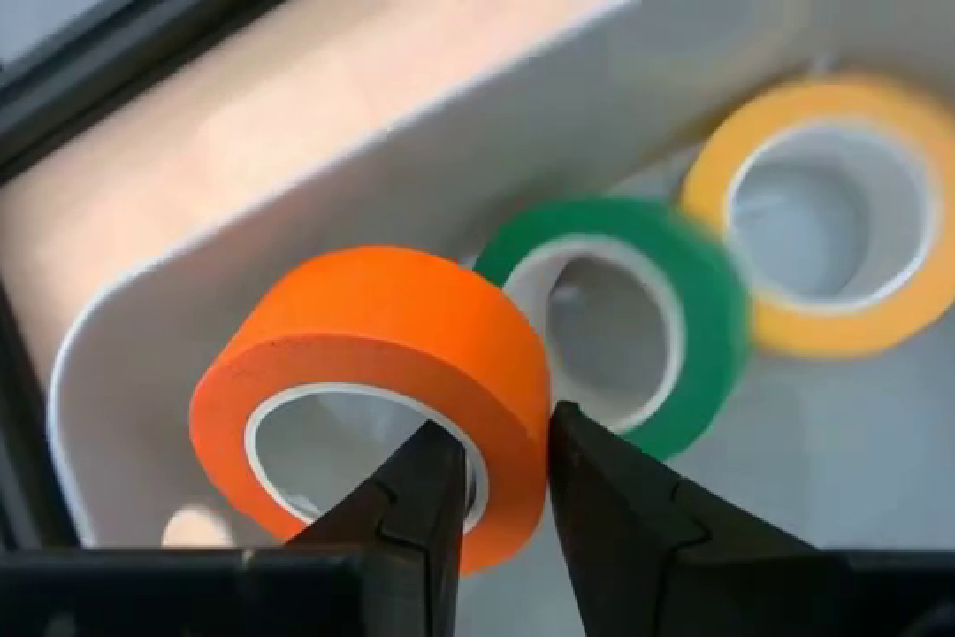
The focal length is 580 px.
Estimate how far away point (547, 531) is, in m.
0.15
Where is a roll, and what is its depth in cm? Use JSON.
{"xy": [842, 161], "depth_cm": 13.4}
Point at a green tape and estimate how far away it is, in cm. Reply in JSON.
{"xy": [634, 229], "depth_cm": 11.6}
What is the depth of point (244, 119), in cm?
18.3
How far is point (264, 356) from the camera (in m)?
0.08
